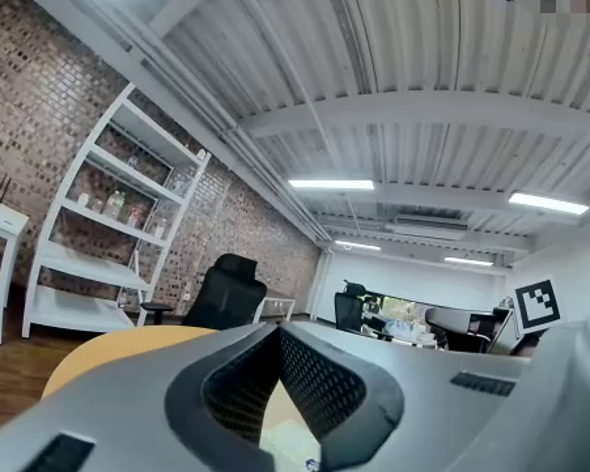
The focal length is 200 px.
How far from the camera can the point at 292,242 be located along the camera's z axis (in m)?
4.875

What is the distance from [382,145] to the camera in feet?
7.600

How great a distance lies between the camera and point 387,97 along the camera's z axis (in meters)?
1.560

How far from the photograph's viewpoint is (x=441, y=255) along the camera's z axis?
4.645m

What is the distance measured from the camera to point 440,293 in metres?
4.651

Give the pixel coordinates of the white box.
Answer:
[292, 466]

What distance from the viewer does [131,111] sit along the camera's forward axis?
3.364 feet

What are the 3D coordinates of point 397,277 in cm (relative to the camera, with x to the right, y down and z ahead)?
(282.3, 118.3, 518.1)

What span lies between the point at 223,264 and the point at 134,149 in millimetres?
1580

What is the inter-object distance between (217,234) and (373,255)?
428.2 centimetres

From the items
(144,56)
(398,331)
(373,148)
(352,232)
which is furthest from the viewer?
(352,232)

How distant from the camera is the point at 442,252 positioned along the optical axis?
4661 millimetres

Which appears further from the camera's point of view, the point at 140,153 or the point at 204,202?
the point at 204,202

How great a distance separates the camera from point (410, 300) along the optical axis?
4985 millimetres

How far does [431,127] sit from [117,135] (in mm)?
3322

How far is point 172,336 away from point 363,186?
2.333 m

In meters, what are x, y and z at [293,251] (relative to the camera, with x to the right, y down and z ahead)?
(-0.031, 0.403, 5.018)

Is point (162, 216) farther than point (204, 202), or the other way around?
point (204, 202)
